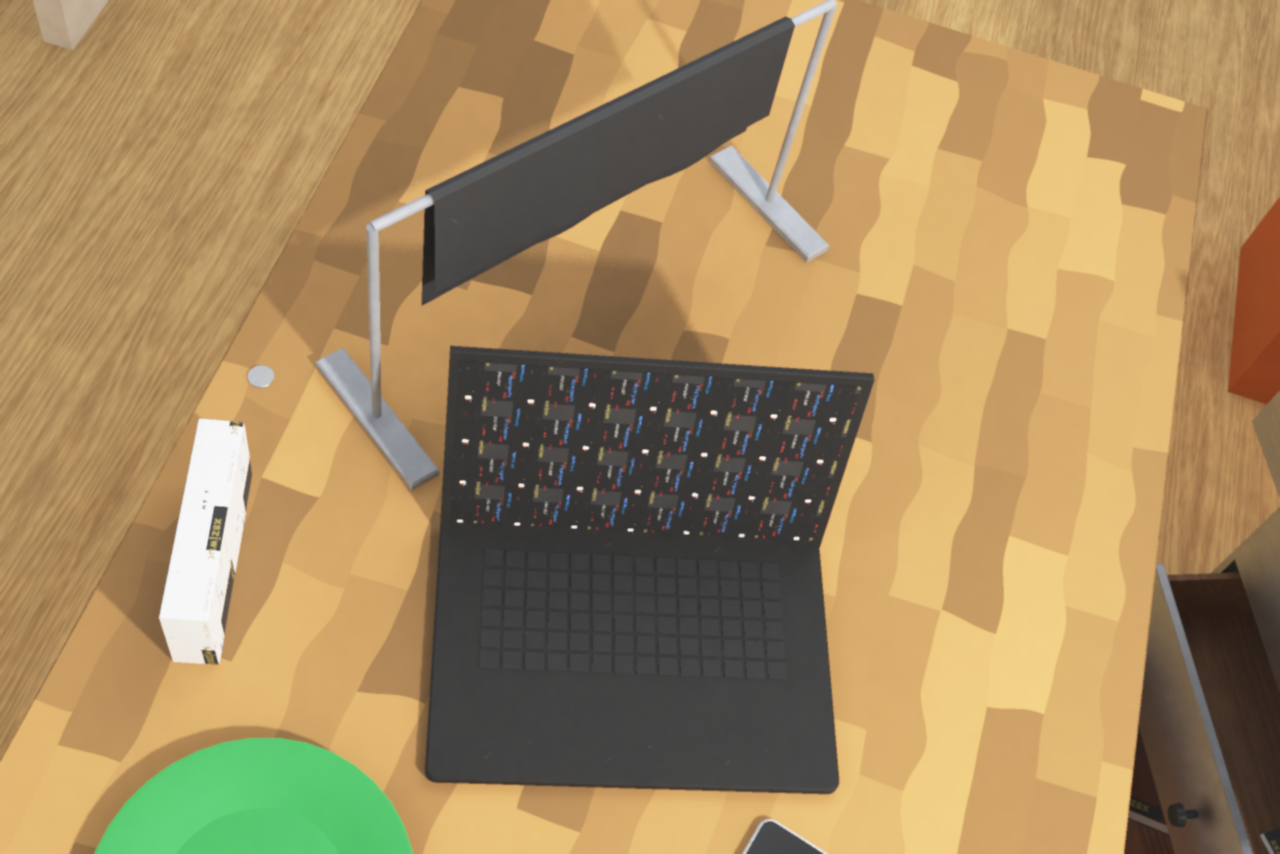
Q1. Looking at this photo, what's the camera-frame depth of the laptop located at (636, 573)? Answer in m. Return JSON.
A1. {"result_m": 1.33}

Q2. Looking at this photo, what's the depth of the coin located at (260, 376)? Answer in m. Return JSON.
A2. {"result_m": 1.39}

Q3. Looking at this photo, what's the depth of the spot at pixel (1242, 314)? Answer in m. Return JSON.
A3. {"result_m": 2.39}

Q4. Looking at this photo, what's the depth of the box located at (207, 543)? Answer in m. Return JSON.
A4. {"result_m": 1.20}

